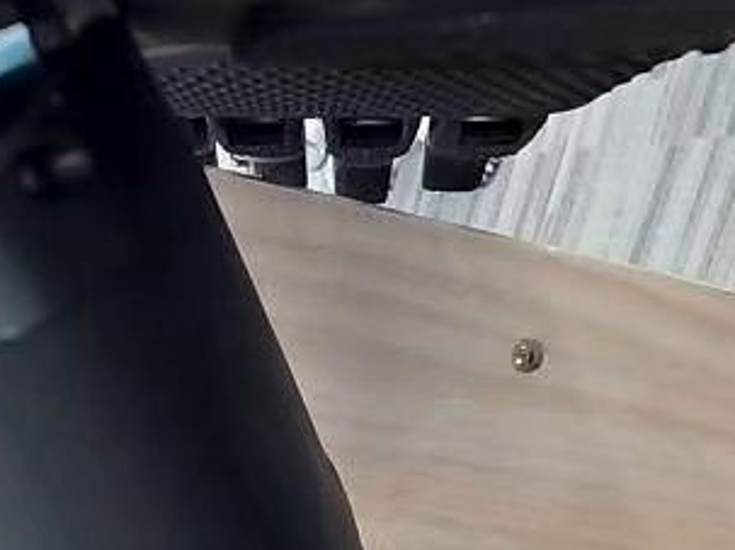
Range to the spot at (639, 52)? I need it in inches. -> 2.7 in.
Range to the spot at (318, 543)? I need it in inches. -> 2.5 in.
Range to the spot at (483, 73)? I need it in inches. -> 2.9 in.
